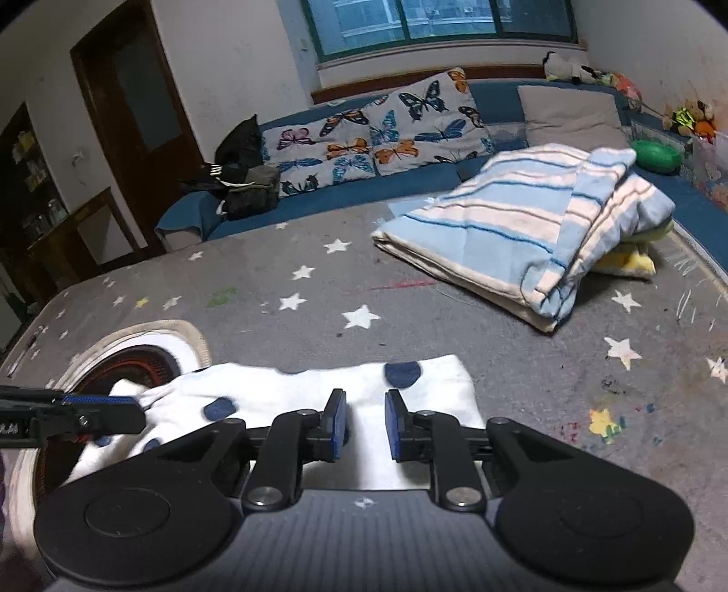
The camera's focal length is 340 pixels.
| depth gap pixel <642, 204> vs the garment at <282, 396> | 25 millimeters |
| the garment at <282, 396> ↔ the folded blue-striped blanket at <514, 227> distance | 197 millimeters |
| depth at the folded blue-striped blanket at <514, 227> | 229 millimeters |
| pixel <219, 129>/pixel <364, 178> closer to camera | pixel <364, 178> |
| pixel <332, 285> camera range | 307 millimeters |
